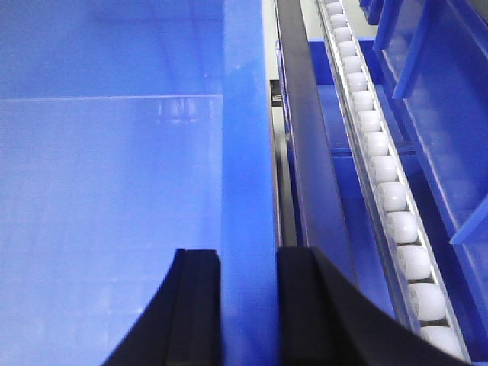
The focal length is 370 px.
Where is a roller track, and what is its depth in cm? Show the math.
Location: (384, 191)
Edge pixels: (363, 191), (405, 176)
Apparent size = √((405 - 363)² + (191 - 176)²) = 45 px
Physical size ≈ 4.9 cm
Distance from the camera = focal length · physical size / apparent size = 370 · 4.9 / 45 = 40.3 cm
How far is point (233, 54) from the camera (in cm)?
16.3
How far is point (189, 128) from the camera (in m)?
0.310
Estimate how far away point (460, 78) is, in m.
0.346
